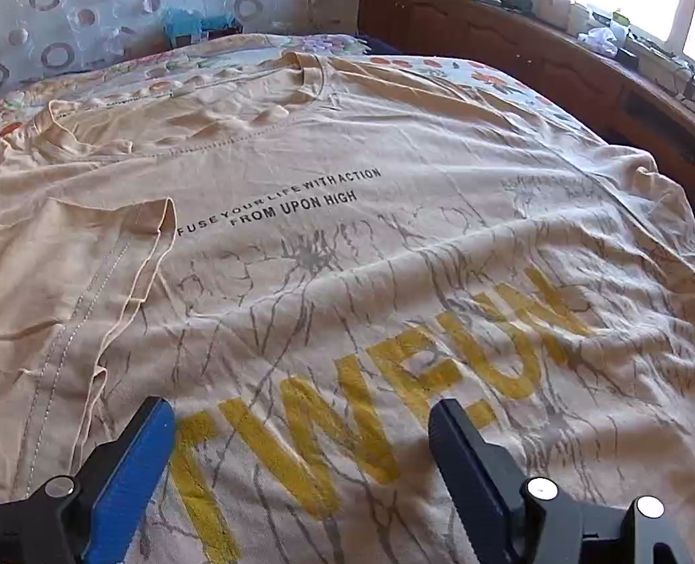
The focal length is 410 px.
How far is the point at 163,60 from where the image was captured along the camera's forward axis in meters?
1.00

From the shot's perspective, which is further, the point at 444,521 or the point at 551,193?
the point at 551,193

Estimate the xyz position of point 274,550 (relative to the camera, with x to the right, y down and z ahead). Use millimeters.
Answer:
(-18, 70, 91)

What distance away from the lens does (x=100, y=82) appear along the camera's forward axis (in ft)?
2.95

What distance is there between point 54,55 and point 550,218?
1.97 metres

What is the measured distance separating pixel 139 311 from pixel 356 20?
223.2 cm

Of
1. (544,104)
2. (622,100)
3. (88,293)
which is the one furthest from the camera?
(622,100)

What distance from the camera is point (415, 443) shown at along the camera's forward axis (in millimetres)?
117

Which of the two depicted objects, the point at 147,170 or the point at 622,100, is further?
the point at 622,100

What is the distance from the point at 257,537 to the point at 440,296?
108mm

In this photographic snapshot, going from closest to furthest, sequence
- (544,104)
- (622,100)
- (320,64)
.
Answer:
(320,64) → (544,104) → (622,100)

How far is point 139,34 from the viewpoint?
4.686ft

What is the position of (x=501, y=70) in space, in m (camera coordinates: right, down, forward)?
(0.593, -0.790, 1.327)

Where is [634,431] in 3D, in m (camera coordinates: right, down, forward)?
(0.115, 0.055, 0.126)

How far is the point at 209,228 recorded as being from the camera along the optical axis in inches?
6.50

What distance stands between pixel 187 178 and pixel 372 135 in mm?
111

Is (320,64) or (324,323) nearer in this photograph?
(324,323)

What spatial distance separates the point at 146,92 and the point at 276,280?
8.34 inches

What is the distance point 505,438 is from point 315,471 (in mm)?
63

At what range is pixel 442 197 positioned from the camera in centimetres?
20.4

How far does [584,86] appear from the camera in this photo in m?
1.07

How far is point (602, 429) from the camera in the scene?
0.413ft

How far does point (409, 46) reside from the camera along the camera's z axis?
1.67 metres
